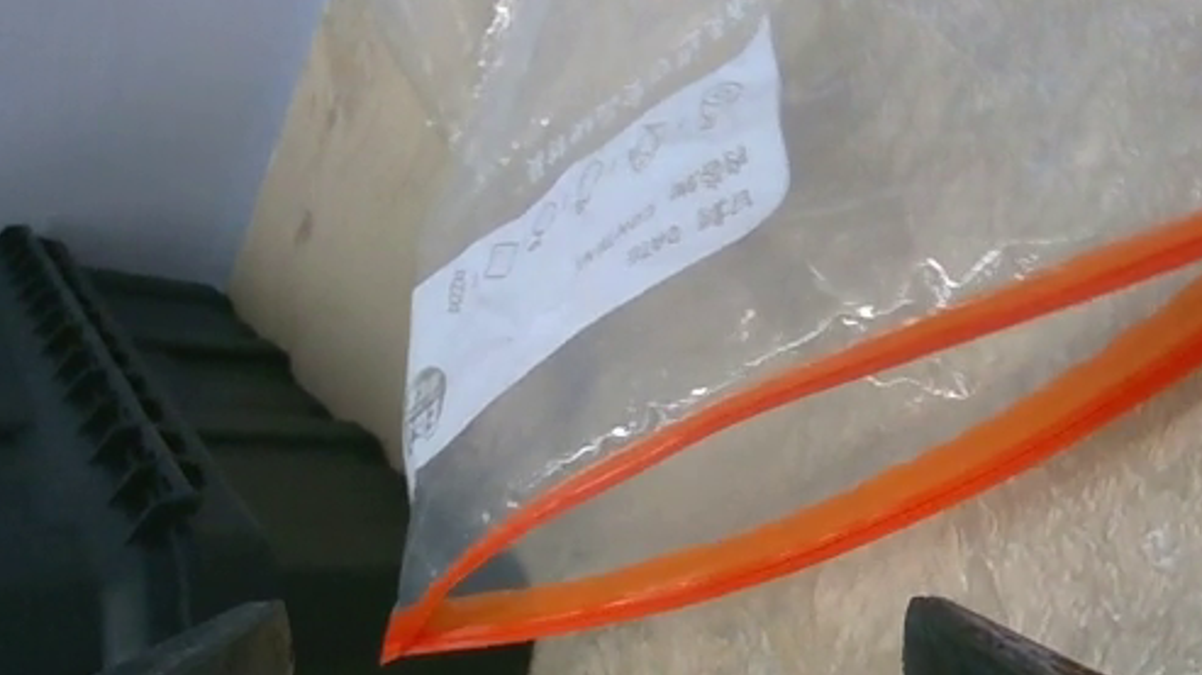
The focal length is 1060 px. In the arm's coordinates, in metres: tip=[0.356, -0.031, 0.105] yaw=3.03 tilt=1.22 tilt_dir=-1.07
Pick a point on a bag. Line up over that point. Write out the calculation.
Bag: at (861, 32)
Going straight down, the gripper lands at: (1024, 588)
Error right in the image ≈ -0.030 m
Error up in the image ≈ 0.121 m
Image right, in the arm's axes = (cos(yaw), sin(yaw)) = (cos(3.03), sin(3.03)) = (-0.994, 0.111)
Image up, in the arm's axes = (-sin(yaw), cos(yaw)) = (-0.111, -0.994)
Move = error right × image right + error up × image up = -0.030 × (-0.994, 0.111) + 0.121 × (-0.111, -0.994) = (0.016, -0.124) m
New position = tip + move = (0.356, -0.031) + (0.016, -0.124) = (0.372, -0.155) m
Length of the move = √(0.016² + (-0.124)²) = 0.125 m
Lined up already (within 0.02 m)? 0.125 ≥ 0.02, so no
